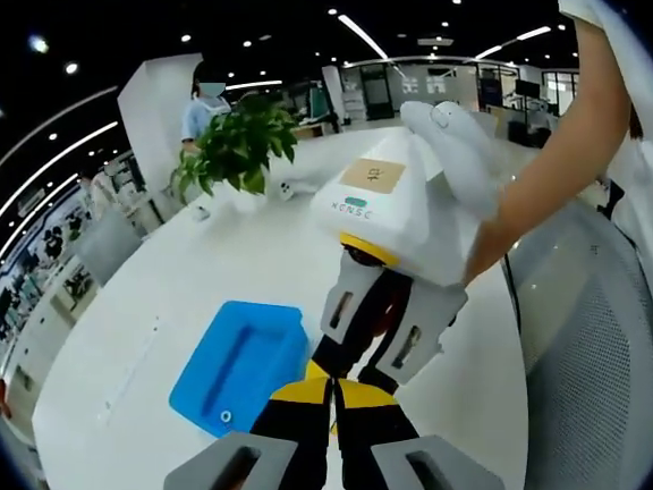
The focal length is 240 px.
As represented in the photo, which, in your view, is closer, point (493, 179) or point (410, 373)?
point (493, 179)

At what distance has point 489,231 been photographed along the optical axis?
0.13 m

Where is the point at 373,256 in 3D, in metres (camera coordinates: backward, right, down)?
(-0.092, 0.018, 0.005)

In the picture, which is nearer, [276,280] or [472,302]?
[472,302]

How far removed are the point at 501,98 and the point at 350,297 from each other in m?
5.70

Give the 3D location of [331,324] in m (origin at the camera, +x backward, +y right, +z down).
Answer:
(-0.154, 0.003, 0.053)

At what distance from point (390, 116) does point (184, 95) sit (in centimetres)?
415.3

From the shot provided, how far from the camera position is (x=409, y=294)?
0.13 m

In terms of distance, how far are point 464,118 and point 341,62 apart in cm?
566.7

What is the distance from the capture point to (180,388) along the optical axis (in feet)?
0.67

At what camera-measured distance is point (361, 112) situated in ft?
15.60

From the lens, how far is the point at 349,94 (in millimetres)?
4540

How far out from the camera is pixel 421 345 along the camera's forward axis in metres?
0.12

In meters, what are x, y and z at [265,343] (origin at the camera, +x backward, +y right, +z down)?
(-0.297, -0.083, 0.131)

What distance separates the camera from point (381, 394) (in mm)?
85

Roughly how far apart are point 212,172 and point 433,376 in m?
0.62

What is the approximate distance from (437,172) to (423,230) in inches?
0.88

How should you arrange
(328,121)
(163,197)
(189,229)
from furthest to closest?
(163,197) → (328,121) → (189,229)

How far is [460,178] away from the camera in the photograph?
0.07 m

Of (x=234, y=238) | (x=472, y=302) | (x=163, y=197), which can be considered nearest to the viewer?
(x=472, y=302)

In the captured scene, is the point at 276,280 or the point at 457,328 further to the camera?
the point at 276,280

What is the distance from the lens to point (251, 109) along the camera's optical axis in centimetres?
55.0

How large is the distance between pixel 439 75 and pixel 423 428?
588.2cm
